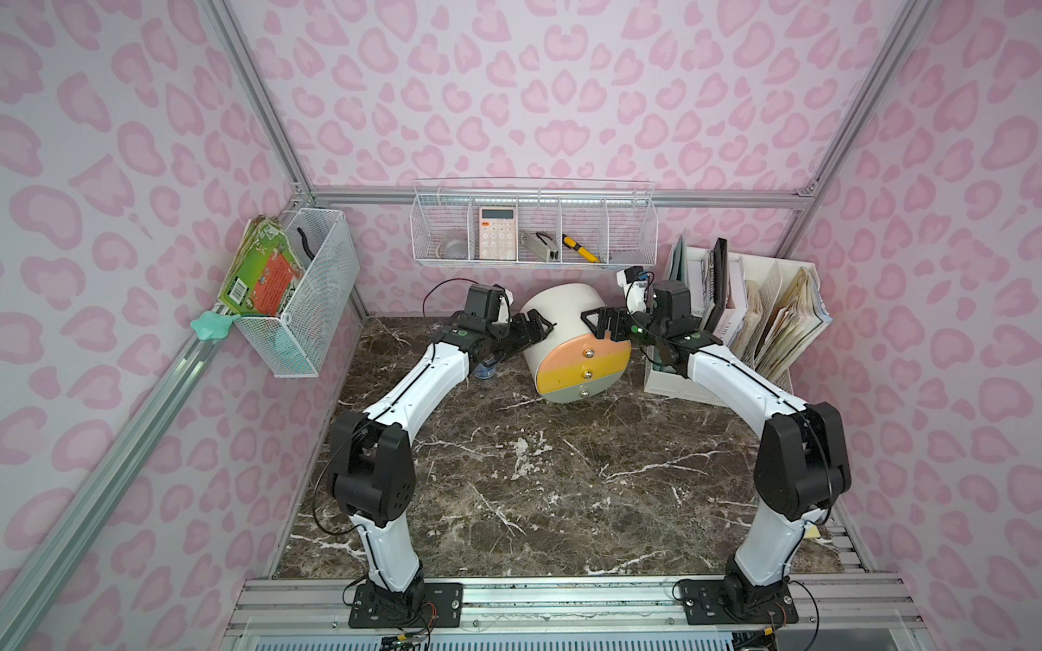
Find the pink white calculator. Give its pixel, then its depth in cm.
(496, 224), 96.6 cm
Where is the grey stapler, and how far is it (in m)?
(538, 242), 1.022 m
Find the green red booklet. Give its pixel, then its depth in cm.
(265, 271), 74.5 cm
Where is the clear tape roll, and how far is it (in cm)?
(457, 249), 99.8 cm
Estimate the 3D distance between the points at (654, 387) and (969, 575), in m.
0.607
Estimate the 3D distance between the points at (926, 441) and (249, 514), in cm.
127.6
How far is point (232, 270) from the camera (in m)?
0.666
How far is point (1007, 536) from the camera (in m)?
0.605
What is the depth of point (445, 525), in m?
0.844
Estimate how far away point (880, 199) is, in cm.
81.4
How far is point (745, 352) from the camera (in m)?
1.036
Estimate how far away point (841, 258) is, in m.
0.919
